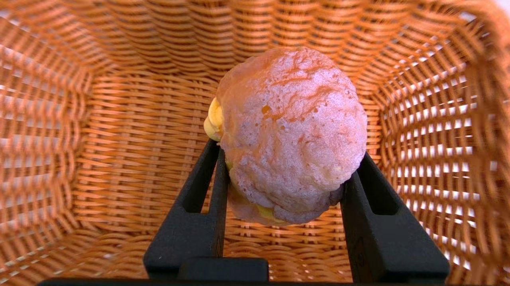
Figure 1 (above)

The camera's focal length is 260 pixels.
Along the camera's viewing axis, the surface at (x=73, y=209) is 0.184 metres out.
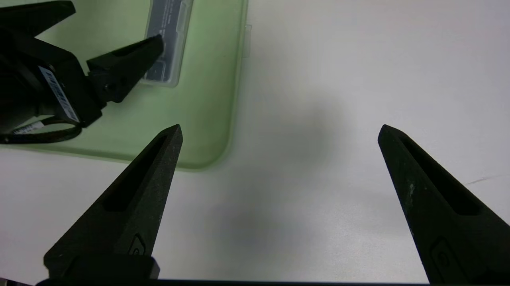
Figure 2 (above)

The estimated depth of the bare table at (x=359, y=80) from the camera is 0.219 metres.
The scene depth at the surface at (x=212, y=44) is 0.243 metres.
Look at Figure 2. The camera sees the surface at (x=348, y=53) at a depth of 0.222 metres.
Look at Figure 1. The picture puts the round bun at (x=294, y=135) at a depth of 0.083 metres.
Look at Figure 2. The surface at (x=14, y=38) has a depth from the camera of 0.148 metres.
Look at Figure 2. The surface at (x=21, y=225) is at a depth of 0.274 metres.
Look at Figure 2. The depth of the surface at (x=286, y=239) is 0.223 metres.
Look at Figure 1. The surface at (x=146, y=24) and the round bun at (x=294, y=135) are 0.129 metres apart.
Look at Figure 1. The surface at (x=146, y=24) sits 0.156 metres from the camera.
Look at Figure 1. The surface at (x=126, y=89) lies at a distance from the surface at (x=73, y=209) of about 0.096 metres.
